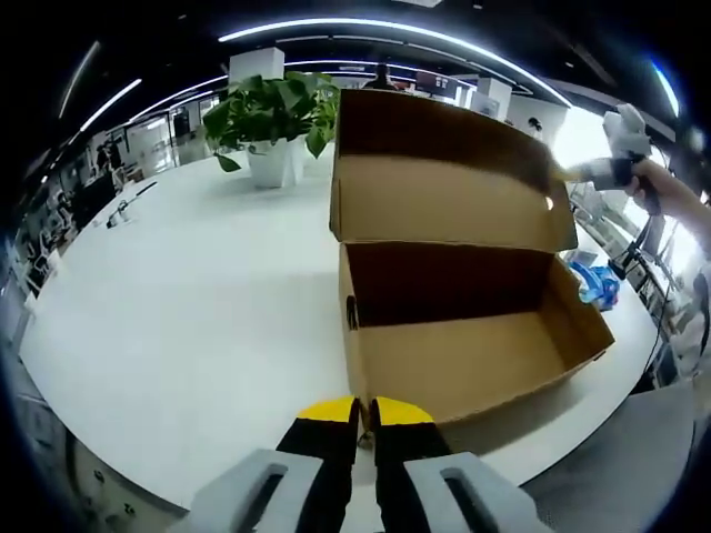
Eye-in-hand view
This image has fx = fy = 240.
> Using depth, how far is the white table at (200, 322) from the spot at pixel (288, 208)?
28.7 centimetres
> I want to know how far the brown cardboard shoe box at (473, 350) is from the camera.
22.9 centimetres
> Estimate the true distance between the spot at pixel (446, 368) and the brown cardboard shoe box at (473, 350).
4.1 centimetres
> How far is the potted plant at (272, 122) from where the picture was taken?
34.0 centimetres
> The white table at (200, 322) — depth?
23.1 centimetres
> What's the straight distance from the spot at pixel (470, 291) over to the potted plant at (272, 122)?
45.1 centimetres
